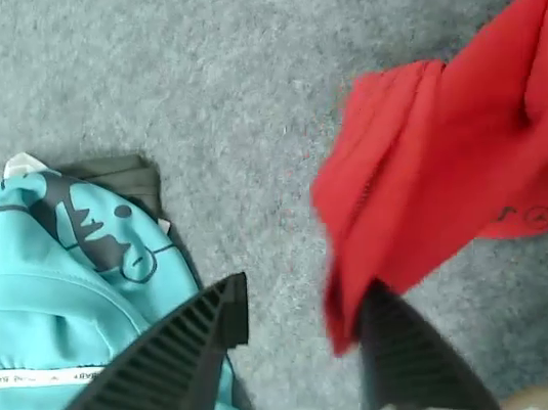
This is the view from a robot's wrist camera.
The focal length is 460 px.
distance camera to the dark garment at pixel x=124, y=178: 30 centimeters
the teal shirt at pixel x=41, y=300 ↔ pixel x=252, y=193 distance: 13 centimeters
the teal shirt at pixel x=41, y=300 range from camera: 26 centimeters
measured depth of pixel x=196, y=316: 11 centimeters
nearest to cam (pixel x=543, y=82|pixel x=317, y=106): Pixel x=543, y=82
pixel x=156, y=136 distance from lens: 32 centimeters
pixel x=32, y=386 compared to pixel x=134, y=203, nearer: Pixel x=32, y=386
